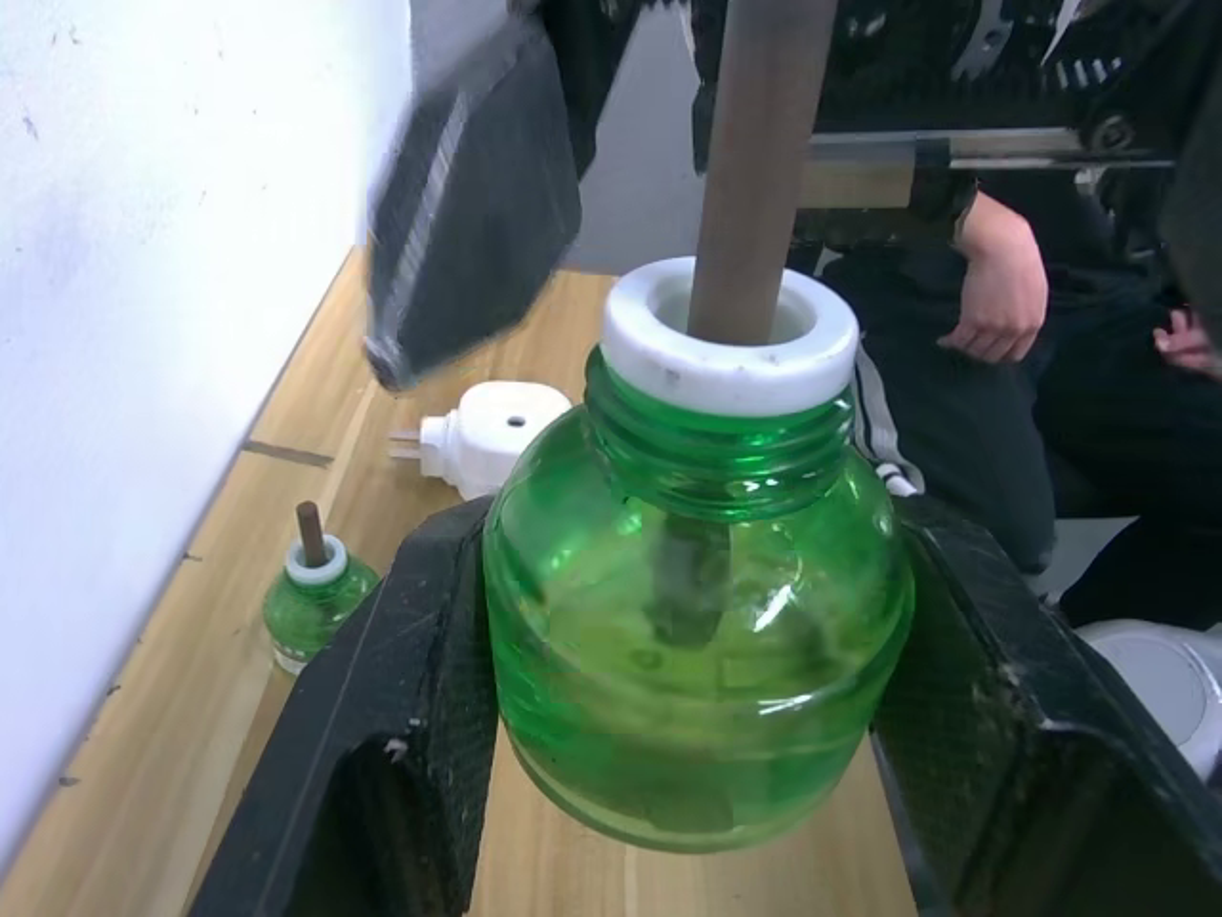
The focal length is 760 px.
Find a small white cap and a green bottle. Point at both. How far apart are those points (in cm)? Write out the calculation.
Small white cap: pixel (795, 373), depth ~ 5.9 cm
Green bottle: pixel (697, 574), depth ~ 6.6 cm
Difference across the image ~ 1.8 cm
Depth difference = 6.6 - 5.9 = 0.7 cm
Total distance = sqrt(difference across the image**2 + depth difference**2) = sqrt(1.8**2 + 0.7**2) = 1.9 cm
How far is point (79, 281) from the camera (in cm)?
24.3
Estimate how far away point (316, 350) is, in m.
0.445
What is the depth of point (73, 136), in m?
0.234
